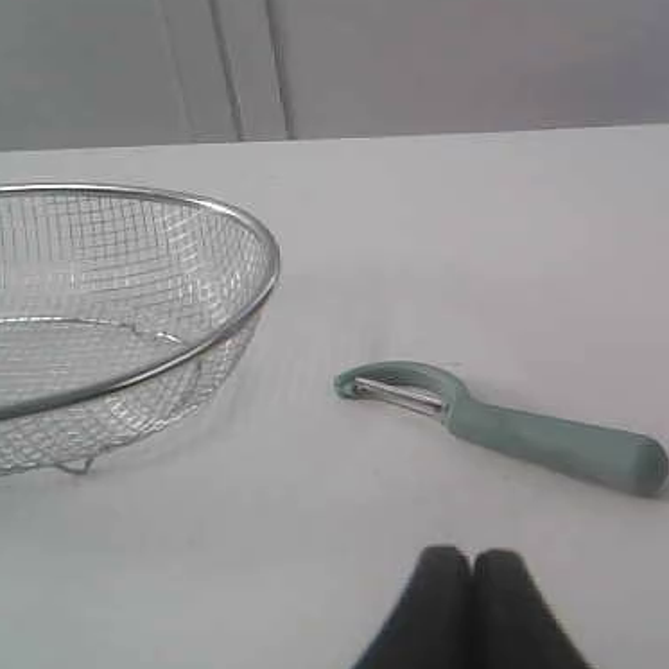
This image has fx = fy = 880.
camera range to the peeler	377 millimetres
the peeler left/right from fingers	right by 24 millimetres
